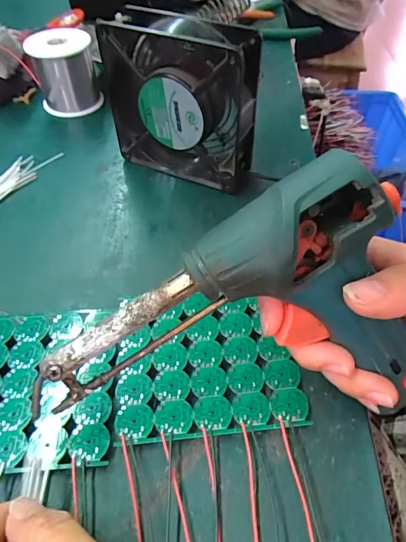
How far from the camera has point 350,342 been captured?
0.646 feet

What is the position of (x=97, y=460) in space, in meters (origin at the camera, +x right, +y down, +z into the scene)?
(-0.055, 0.098, 0.204)

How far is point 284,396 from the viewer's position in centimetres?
22.6

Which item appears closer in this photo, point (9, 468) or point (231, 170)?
point (9, 468)

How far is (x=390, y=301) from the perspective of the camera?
169mm

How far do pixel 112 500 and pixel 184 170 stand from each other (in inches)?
10.66

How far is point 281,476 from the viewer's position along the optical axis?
20.7 cm

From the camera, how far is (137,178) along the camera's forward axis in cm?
37.0

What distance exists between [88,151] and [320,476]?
34.6 centimetres

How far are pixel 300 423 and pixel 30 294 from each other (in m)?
0.202

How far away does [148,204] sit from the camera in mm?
347

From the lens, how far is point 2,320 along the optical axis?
0.259 m

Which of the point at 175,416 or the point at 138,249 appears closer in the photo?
the point at 175,416

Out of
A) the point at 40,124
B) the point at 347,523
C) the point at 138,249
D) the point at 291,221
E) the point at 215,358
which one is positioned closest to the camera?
the point at 291,221

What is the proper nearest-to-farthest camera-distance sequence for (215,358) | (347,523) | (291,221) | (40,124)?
(291,221) → (347,523) → (215,358) → (40,124)

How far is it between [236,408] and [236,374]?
0.067 ft

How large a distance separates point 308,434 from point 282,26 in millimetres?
580

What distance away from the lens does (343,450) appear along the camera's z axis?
0.215 metres

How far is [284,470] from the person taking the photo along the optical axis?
20.8 centimetres

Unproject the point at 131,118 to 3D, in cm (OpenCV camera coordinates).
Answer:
(-6.5, -13.7, 35.6)

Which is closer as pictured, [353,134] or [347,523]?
[347,523]

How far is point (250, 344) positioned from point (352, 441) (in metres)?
0.077

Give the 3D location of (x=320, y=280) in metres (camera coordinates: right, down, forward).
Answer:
(0.052, 0.004, 0.177)
